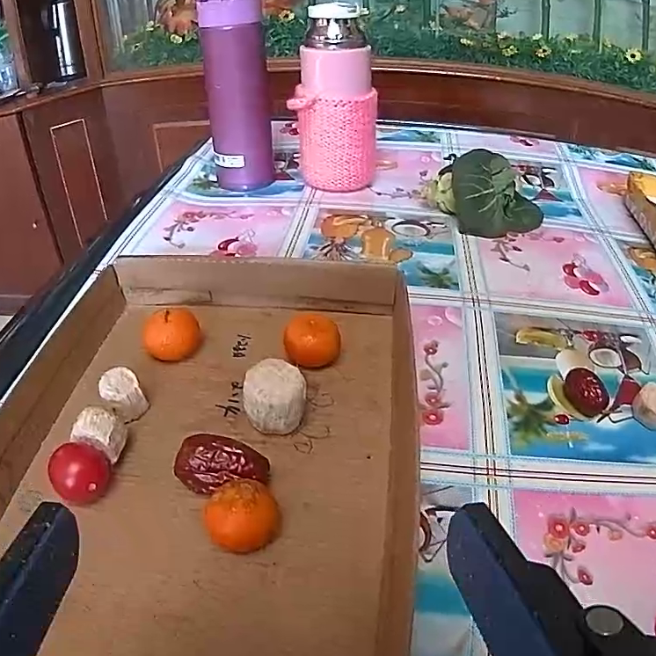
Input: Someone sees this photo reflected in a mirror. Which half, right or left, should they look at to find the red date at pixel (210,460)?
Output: Right
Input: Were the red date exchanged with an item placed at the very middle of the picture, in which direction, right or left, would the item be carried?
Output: Left
